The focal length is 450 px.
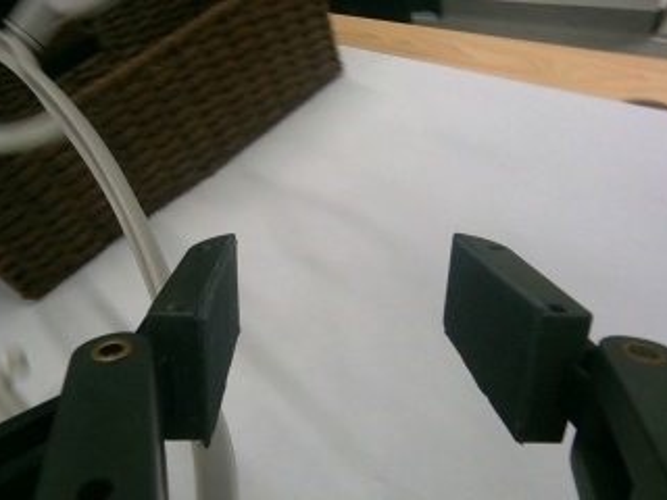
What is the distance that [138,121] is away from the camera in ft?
1.144

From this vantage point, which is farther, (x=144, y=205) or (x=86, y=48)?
(x=86, y=48)

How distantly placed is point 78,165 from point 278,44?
0.201 metres

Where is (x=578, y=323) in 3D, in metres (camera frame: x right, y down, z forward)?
(0.039, 0.012, 0.074)

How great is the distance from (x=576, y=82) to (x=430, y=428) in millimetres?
346

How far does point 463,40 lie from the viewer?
0.498 m

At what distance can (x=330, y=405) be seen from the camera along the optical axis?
0.249m

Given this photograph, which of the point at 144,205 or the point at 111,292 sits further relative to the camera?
the point at 144,205

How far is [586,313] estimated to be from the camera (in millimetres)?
75

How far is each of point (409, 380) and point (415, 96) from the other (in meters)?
0.272

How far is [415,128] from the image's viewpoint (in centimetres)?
38.9

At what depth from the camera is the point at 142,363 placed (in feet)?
0.208

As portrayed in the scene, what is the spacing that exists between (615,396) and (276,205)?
31.7 centimetres

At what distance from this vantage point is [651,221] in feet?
0.922

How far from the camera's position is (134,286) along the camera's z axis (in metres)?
0.341

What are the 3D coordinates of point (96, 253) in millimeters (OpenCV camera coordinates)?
(-202, 3, 372)
